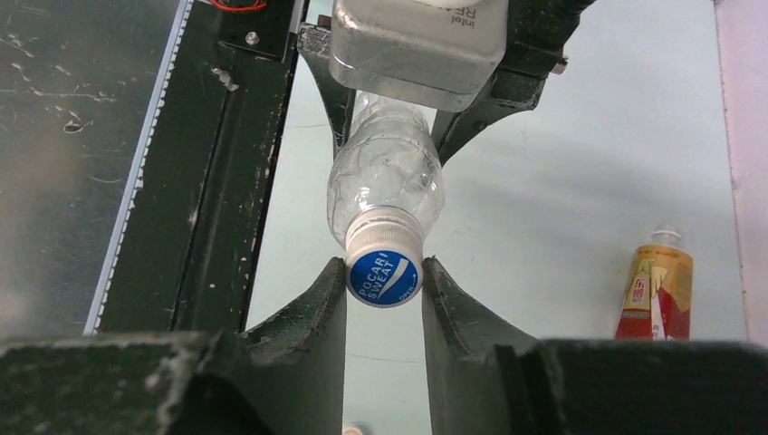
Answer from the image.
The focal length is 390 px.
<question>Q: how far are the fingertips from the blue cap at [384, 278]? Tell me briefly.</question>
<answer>1.3 cm away.</answer>
